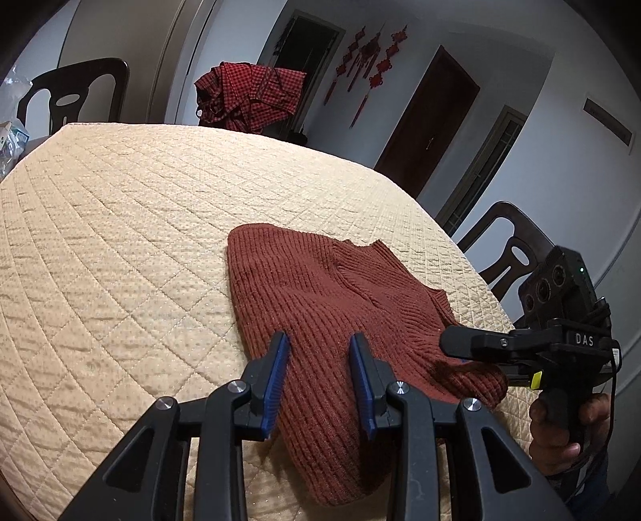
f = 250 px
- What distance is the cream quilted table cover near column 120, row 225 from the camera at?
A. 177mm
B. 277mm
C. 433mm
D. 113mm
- A.
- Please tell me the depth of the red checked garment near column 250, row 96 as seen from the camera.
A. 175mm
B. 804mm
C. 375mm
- B.
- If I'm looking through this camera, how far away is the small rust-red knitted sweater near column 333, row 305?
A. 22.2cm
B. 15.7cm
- B.
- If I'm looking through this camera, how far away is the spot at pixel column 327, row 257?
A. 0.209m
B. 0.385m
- A.
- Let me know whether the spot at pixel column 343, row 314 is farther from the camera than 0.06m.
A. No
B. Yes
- B.
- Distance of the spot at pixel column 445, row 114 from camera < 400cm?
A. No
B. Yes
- B.
